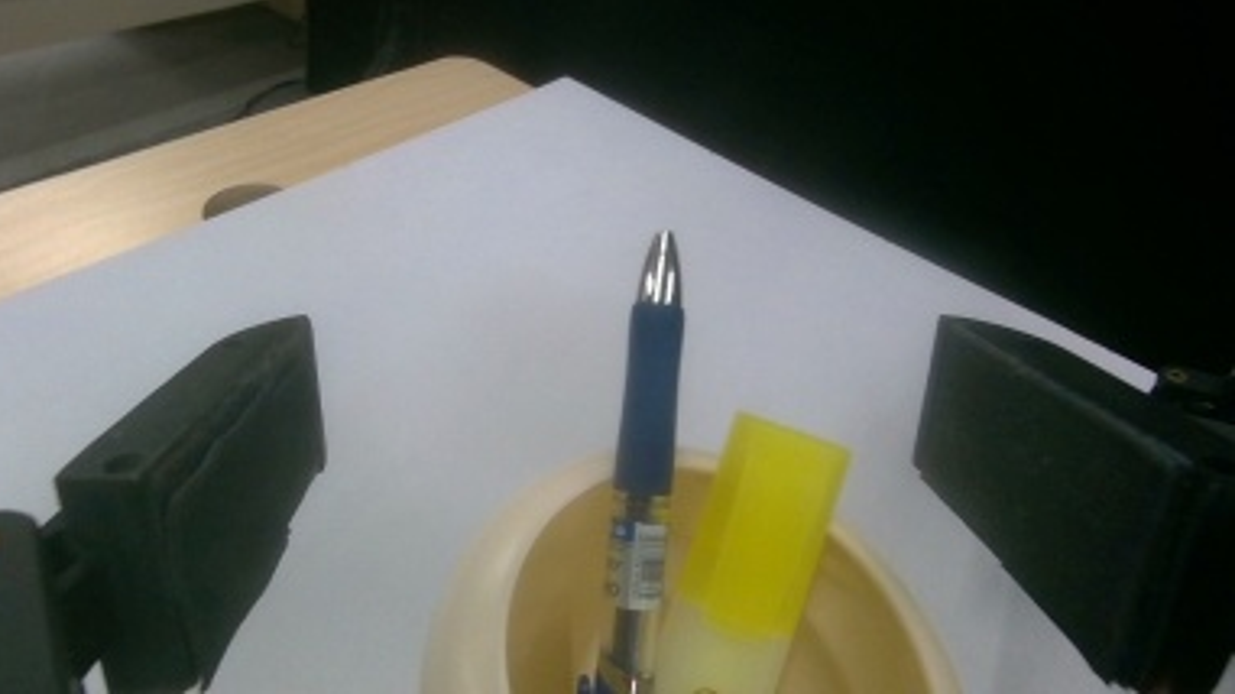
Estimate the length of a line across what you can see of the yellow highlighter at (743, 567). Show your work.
Real size ≈ 2.3 cm
Edges: (692, 549), (809, 590)
Apparent size = sqrt((809 - 692)^2 + (590 - 549)^2) = 124 px
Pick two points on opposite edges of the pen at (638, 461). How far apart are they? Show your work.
Real size ≈ 1.1 cm
Edges: (618, 460), (673, 465)
Apparent size = sqrt((673 - 618)^2 + (465 - 460)^2) = 55 px
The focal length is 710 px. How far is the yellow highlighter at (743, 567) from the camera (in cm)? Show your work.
Depth = focal length * real size / apparent size = 710 * 2.3 / 124 = 13.2 cm
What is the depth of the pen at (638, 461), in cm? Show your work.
Depth = focal length * real size / apparent size = 710 * 1.1 / 55 = 14.2 cm
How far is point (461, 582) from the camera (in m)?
0.133
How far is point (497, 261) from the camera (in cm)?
35.0
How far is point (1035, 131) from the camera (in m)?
0.678
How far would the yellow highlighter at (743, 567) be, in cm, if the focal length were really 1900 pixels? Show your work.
Depth = focal length * real size / apparent size = 1900 * 2.3 / 124 = 35.2 cm
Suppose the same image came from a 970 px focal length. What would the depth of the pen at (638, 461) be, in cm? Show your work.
Depth = focal length * real size / apparent size = 970 * 1.1 / 55 = 19.4 cm
